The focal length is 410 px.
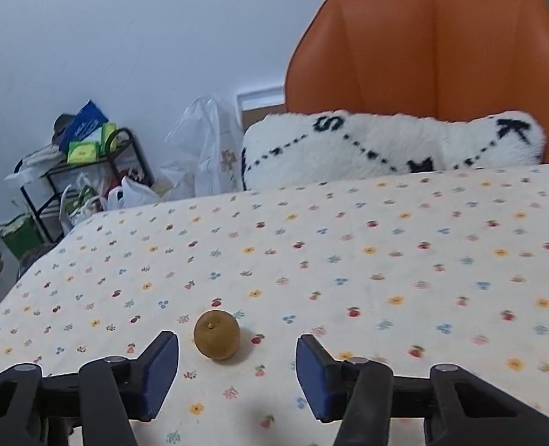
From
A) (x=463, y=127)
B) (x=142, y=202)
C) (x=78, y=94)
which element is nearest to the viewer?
(x=463, y=127)

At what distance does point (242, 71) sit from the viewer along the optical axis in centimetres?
150.3

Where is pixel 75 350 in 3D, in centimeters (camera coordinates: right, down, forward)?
(-13.2, 8.5, 24.4)

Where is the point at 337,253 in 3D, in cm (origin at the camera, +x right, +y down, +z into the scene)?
(4.2, 2.0, 27.4)

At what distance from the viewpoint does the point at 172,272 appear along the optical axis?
29.8cm

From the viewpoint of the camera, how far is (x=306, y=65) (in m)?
0.64

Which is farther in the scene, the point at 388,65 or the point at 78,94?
the point at 78,94

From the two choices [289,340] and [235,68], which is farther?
[235,68]

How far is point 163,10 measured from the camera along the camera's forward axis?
1.39 metres

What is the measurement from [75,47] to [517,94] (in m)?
1.67

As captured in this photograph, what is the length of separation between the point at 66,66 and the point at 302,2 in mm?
1049

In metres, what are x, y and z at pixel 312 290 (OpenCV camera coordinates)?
(0.024, 0.041, 0.250)

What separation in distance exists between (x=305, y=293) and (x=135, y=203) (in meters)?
1.20

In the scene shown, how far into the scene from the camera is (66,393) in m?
0.08

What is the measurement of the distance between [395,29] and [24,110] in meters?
1.83

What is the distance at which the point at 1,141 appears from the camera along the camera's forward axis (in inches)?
72.47

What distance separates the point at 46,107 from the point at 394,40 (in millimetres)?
1703

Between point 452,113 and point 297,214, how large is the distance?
1.325ft

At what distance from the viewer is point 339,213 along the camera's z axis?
1.031 ft

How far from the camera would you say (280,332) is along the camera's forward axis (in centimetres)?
22.6

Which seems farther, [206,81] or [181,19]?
[206,81]

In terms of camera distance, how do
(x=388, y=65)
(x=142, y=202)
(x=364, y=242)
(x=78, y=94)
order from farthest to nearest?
(x=78, y=94) > (x=142, y=202) > (x=388, y=65) > (x=364, y=242)

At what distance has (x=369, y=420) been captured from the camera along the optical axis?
6.9 cm
